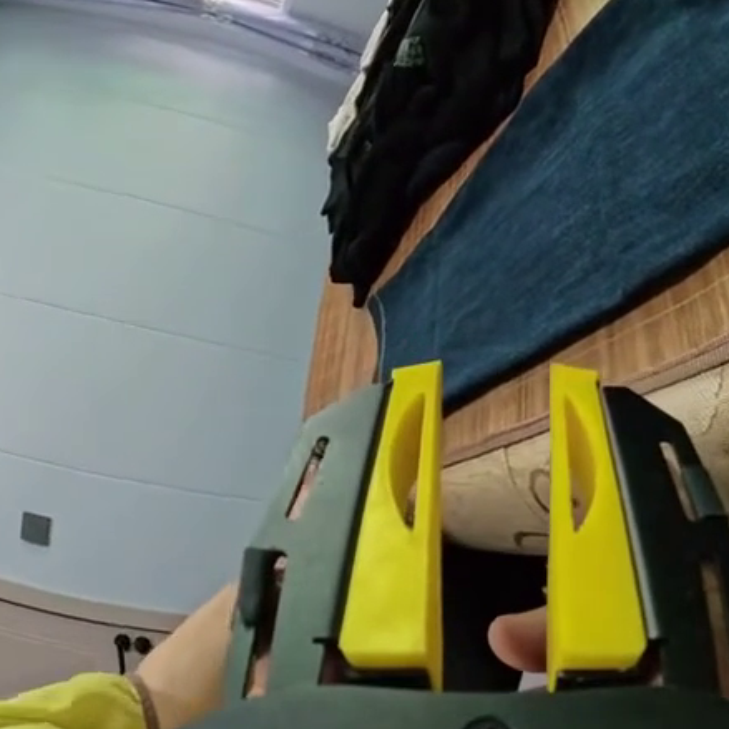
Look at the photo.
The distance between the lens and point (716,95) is 21 cm.
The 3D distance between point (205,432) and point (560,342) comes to 146 cm.
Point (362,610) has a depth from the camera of 7 cm.
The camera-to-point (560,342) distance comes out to 31 cm.
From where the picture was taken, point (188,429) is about 156 cm away.
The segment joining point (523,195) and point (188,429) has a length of 142 cm.
